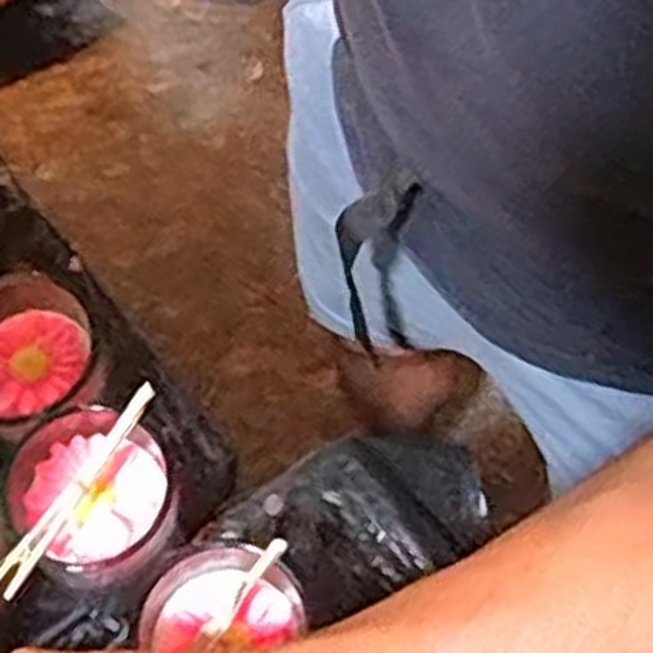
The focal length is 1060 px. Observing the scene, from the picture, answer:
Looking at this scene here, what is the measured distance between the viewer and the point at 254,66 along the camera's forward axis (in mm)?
1523

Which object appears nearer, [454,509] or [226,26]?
[454,509]

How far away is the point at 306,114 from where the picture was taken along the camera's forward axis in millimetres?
620

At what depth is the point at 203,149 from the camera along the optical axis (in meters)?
1.456

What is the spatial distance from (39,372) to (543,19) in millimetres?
290

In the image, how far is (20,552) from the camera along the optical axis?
1.420ft

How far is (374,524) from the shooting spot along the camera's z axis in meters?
0.541

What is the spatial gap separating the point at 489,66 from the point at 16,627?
350 millimetres

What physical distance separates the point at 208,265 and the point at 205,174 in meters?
0.136

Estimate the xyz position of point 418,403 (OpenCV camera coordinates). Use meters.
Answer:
(0.088, 0.072, 1.016)

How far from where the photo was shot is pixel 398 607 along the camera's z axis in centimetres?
35.5

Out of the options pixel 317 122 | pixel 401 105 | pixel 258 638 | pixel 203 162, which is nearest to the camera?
pixel 401 105

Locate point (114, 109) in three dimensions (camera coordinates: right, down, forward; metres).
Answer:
(-0.302, -0.308, 1.504)

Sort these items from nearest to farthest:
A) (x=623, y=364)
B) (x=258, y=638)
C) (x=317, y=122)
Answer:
(x=258, y=638)
(x=623, y=364)
(x=317, y=122)

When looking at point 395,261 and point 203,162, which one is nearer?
point 395,261

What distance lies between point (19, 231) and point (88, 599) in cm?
21.3

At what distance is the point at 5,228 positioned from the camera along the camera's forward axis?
60.9 cm

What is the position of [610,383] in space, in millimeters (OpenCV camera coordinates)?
(146, 29, 546)

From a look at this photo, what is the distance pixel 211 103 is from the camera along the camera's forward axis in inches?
58.94

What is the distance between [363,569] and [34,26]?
1.255 m

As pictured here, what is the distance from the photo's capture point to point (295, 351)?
54.05 inches

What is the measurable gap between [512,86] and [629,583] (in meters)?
0.156

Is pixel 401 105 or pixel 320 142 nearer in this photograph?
pixel 401 105
